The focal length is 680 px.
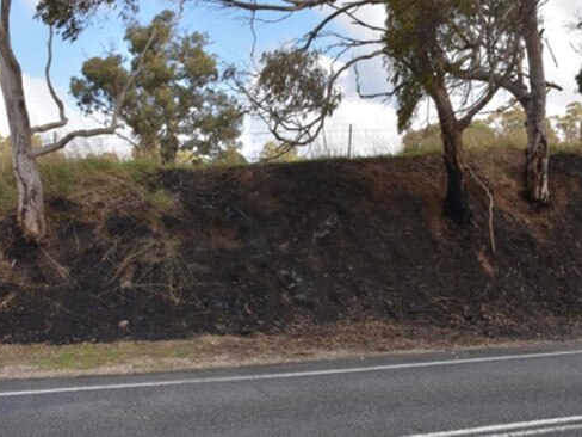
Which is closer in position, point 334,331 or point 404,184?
point 334,331

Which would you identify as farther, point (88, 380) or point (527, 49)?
point (527, 49)

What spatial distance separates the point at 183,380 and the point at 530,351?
501 cm

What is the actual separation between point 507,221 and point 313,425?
1090cm

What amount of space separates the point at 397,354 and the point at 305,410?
3725 mm

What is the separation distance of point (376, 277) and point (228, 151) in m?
5.47

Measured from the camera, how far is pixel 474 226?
592 inches

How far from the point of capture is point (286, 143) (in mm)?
13601

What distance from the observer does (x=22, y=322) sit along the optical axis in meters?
10.7

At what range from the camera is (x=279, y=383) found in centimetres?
755

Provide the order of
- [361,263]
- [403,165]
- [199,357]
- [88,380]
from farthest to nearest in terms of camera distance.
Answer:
1. [403,165]
2. [361,263]
3. [199,357]
4. [88,380]

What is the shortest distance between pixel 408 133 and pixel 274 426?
39.2 feet

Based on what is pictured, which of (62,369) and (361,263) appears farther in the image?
(361,263)

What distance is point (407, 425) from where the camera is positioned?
577cm

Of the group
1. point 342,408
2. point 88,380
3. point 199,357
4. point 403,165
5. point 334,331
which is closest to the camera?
point 342,408

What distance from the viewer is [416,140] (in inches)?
698

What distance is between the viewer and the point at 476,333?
1121 centimetres

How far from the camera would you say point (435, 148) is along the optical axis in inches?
686

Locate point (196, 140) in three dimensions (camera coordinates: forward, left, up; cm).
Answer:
(2432, 338, 279)

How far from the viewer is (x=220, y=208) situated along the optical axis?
1446 cm

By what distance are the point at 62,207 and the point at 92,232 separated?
3.26 ft

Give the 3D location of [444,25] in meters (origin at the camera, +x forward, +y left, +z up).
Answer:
(10.61, -2.38, 2.99)

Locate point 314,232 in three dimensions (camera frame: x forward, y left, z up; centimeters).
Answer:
(1412, -48, -28)
